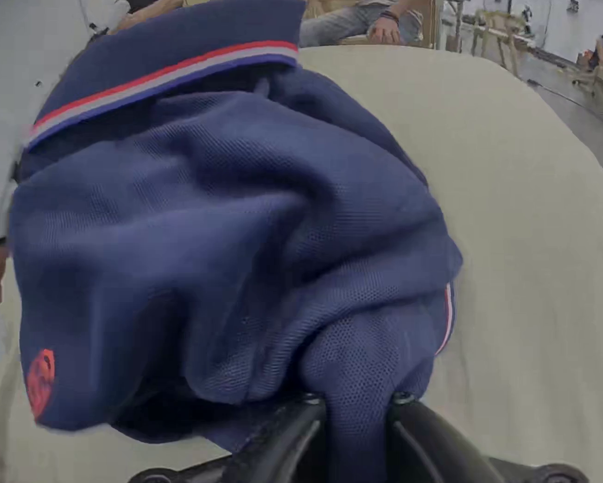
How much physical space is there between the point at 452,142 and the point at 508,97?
23.2 cm

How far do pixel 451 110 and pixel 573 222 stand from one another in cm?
18.8

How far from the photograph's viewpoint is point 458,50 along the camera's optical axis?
2.12 m

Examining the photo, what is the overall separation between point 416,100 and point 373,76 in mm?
129

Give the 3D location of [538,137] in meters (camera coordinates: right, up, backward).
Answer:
(0.253, 0.129, -0.198)

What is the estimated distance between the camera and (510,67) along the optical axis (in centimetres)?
181.8

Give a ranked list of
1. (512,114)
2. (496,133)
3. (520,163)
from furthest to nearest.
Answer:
(512,114) > (496,133) > (520,163)

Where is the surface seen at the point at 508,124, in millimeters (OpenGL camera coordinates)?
(224, 144, -219)

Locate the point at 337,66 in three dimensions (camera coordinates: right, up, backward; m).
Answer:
(0.052, 0.339, -0.439)

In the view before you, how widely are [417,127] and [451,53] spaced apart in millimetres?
567

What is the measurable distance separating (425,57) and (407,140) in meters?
0.46

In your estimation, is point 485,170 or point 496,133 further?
point 496,133

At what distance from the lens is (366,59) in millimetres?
464

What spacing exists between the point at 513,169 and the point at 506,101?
8.20 inches

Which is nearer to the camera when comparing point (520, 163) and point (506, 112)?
point (520, 163)

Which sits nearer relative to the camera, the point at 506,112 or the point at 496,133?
the point at 496,133

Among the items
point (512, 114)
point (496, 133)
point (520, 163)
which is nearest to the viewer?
point (520, 163)

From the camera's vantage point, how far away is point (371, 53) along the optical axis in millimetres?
520

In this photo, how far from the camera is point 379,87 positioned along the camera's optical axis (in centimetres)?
31.7

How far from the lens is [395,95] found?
291mm

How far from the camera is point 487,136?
204 millimetres

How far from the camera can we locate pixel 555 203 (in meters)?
0.14

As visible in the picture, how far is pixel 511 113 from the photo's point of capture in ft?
0.79
